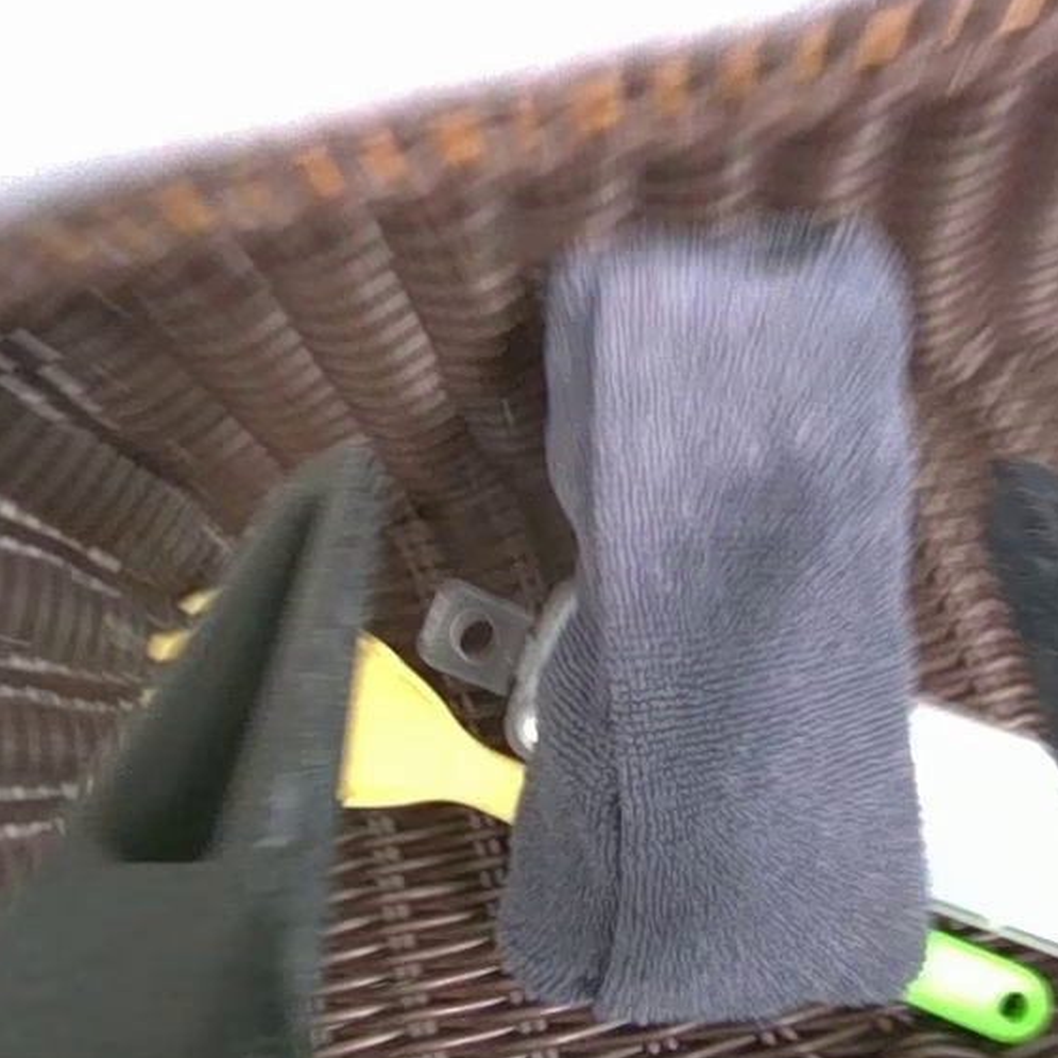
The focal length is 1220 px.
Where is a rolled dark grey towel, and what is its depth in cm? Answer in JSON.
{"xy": [728, 637], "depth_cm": 21.0}
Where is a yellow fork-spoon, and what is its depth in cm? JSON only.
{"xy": [407, 750], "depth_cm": 23.8}
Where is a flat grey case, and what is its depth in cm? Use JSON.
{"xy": [1011, 828], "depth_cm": 23.5}
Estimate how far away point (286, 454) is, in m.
0.25
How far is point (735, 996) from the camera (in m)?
0.20
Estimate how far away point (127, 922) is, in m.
0.08
